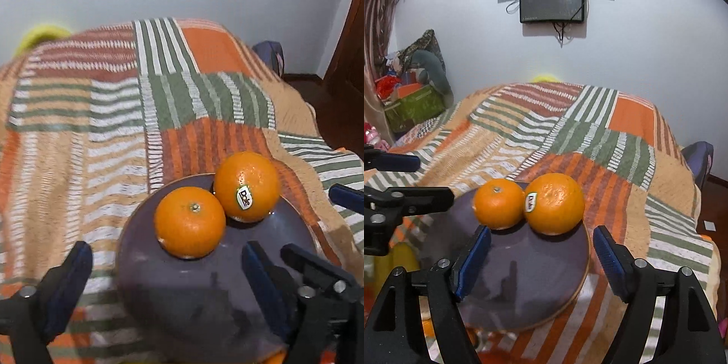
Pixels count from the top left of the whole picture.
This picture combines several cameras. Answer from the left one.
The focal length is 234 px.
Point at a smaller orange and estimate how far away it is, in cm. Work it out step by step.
Position in the image: (189, 222)
Edges: (153, 223), (226, 223)
Span in pixels = 226 − 153 = 73 px
Physical span ≈ 6.3 cm
Depth = focal length × physical span / span in pixels = 234 × 6.3 / 73 = 20.2 cm
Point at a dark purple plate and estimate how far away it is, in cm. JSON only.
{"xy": [205, 302], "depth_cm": 18.3}
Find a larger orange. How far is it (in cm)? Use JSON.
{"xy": [247, 186], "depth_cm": 19.5}
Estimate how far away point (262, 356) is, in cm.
13.9
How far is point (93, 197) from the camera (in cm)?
24.6
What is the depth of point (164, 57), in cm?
38.1
